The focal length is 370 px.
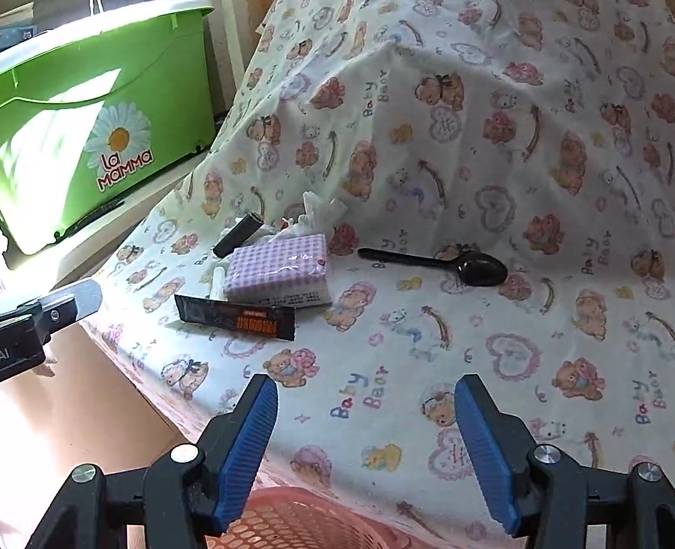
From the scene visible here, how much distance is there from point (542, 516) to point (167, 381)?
0.226 m

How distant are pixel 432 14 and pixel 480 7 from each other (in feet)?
0.150

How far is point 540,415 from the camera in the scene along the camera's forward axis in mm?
158

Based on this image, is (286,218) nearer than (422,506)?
No

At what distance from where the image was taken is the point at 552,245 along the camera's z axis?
0.802 feet

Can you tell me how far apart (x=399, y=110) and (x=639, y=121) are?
22.6 cm

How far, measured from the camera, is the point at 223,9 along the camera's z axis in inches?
19.17

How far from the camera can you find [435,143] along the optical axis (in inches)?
10.43

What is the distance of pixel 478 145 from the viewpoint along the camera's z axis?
25.0cm

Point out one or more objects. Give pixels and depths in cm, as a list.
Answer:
- tissue pack (281,271): 24.6 cm
- spoon (444,262): 26.5 cm
- black tube (238,236): 31.0 cm
- black wrapper (234,318): 24.2 cm

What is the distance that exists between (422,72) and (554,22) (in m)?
0.152

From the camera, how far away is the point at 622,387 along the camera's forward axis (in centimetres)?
15.5

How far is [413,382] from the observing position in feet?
0.631

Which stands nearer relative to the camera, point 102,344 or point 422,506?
point 422,506

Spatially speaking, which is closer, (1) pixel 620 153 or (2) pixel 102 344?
(1) pixel 620 153

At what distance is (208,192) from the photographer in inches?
14.58

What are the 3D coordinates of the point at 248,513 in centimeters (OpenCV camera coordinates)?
(-10.7, 26.9, 34.7)

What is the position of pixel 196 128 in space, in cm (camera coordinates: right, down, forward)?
(-24.6, -25.1, 57.0)
